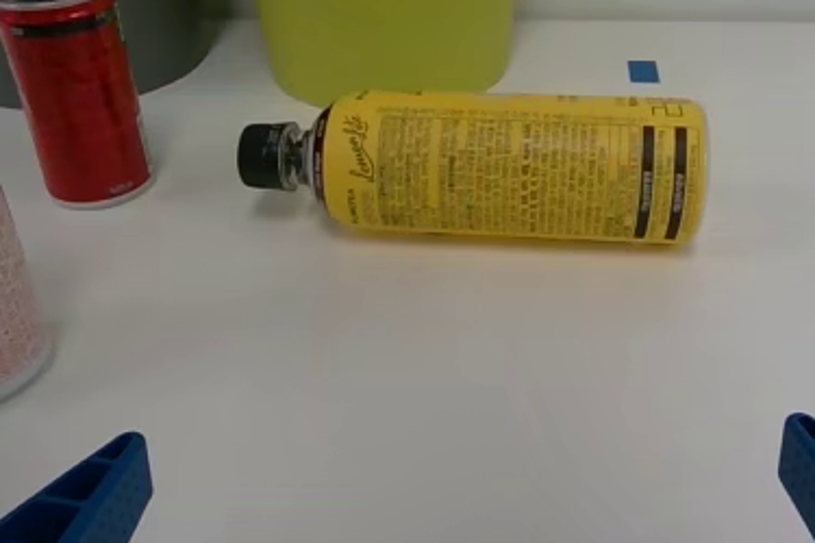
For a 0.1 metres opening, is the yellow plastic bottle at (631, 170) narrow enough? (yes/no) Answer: yes
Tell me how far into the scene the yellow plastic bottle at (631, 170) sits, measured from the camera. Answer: It's roughly 0.351 metres from the lens.
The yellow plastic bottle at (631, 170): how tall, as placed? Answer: It stands 0.064 metres high.
